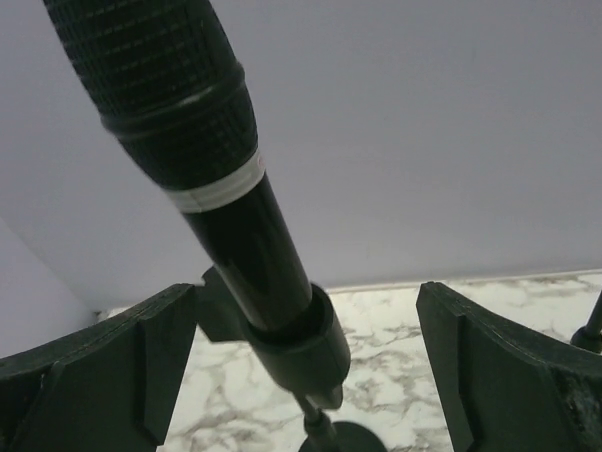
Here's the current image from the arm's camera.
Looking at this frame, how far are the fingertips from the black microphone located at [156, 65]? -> Approximately 89 mm.
